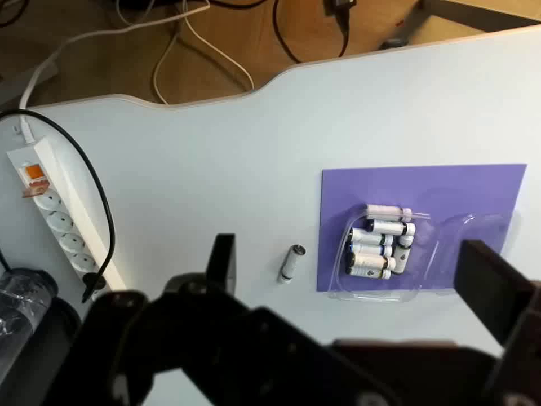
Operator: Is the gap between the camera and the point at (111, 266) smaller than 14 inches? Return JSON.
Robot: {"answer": false}
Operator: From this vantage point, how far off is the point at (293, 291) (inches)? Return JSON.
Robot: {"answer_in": 30.9}
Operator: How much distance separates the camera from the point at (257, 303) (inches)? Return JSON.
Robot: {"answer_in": 31.5}
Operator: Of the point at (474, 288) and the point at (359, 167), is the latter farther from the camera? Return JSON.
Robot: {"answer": true}
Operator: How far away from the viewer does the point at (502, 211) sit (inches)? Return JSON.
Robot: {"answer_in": 27.7}
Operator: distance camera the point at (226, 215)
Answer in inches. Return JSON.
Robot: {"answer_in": 27.4}
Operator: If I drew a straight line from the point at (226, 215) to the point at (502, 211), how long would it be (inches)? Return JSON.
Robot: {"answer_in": 18.5}
